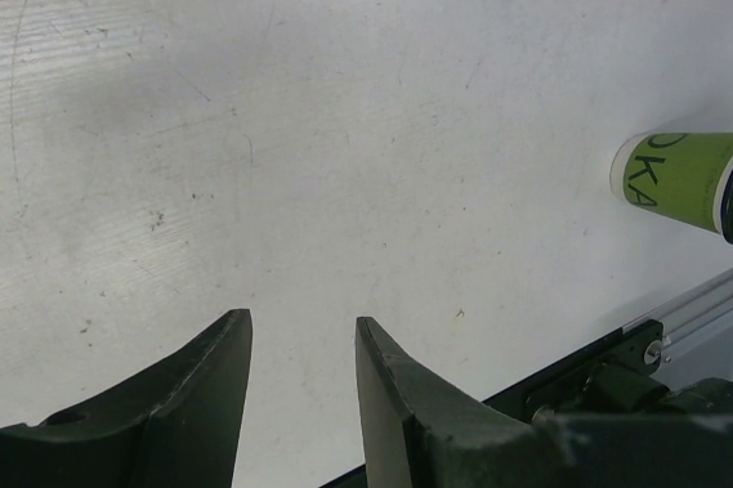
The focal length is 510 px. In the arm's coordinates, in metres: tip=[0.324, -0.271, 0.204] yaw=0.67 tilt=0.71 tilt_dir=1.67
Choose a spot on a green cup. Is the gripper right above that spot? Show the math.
Green cup: pixel (671, 175)
Going straight down, the gripper lands at: (184, 210)
Gap right in the picture ~ 0.382 m
Gap up in the picture ~ 0.012 m
Picture right, in the arm's axes = (cos(yaw), sin(yaw)) = (cos(0.67), sin(0.67)) = (0.784, 0.621)
Picture up, in the arm's axes = (-sin(yaw), cos(yaw)) = (-0.621, 0.784)
Move = gap right * picture right + gap up * picture up = 0.382 * (0.784, 0.621) + 0.012 * (-0.621, 0.784) = (0.292, 0.247) m
New position = tip + move = (0.324, -0.271) + (0.292, 0.247) = (0.616, -0.024) m
Length of the move = sqrt(0.292**2 + 0.247**2) = 0.382 m
Lined up (within 0.02 m)? 0.382 >= 0.02, so no
